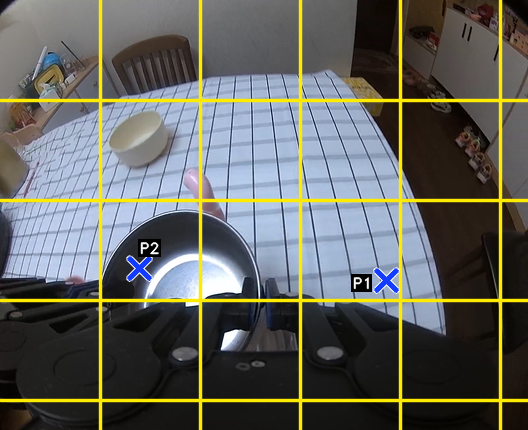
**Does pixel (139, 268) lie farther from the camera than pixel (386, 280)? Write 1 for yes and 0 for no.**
0

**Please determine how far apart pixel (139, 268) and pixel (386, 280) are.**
roughly 0.268 m

